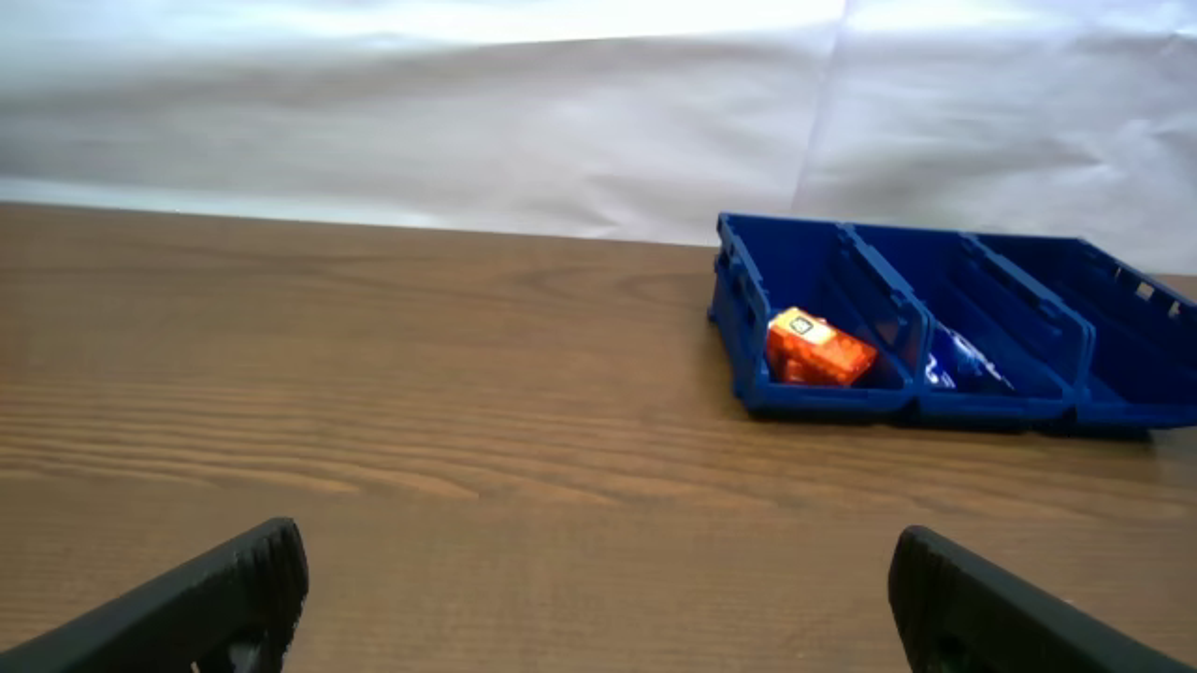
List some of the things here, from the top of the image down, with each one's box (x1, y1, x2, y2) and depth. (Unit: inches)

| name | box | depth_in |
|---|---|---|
| blue plastic bin | [711, 213, 928, 417] | 18.8 |
| blue plastic bin | [847, 224, 1092, 424] | 15.4 |
| blue plastic bin | [980, 236, 1197, 428] | 15.9 |
| red snack bag | [765, 308, 877, 387] | 15.2 |
| blue snack bag | [924, 323, 1016, 394] | 15.8 |

